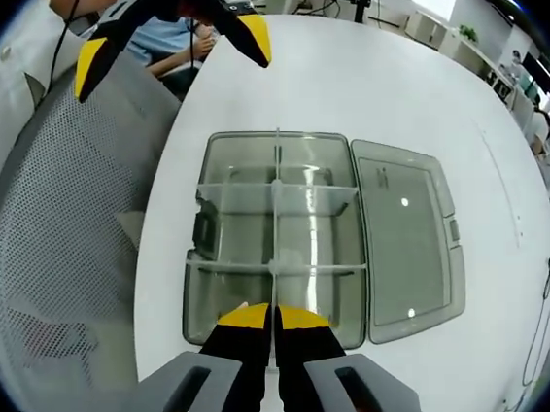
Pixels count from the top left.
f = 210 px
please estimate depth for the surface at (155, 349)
5.2 inches

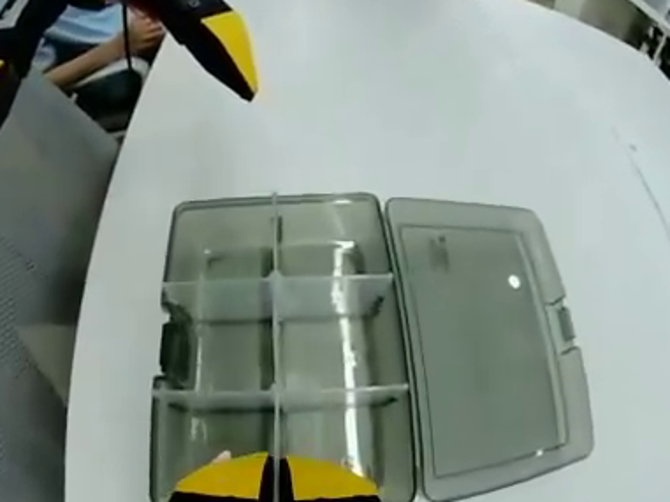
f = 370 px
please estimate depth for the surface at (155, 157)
11.0 inches

